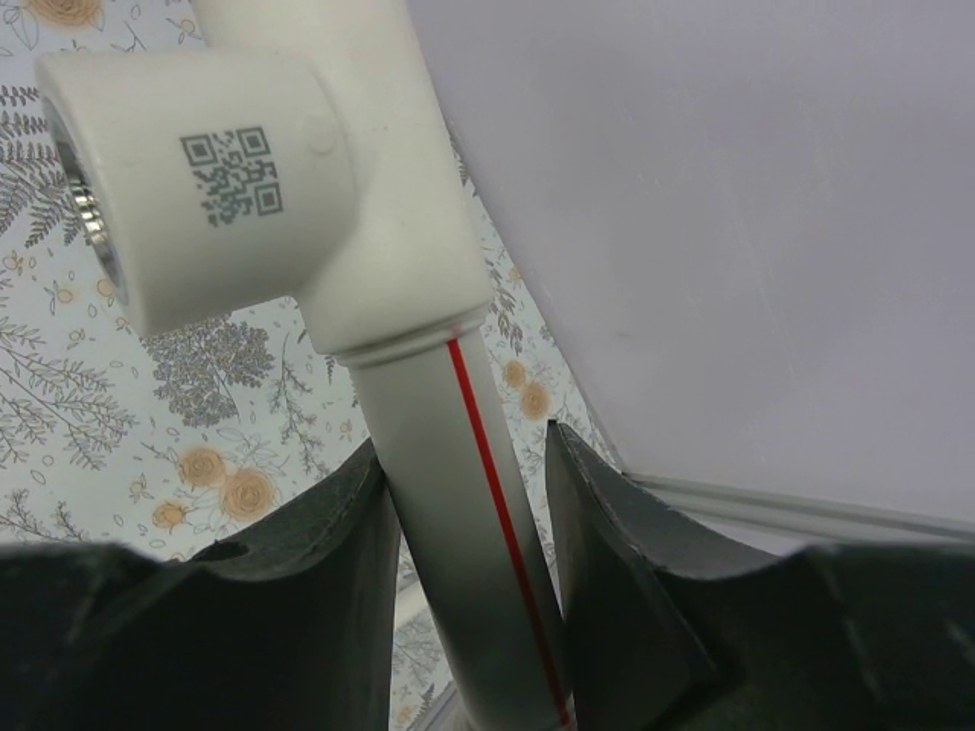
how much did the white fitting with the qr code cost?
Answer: can't tell its price from the photo.
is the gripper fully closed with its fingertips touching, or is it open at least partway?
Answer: open partway, around the pipe
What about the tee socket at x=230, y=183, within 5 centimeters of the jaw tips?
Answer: no
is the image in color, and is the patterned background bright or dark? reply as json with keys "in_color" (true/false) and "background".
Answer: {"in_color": true, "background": "bright"}
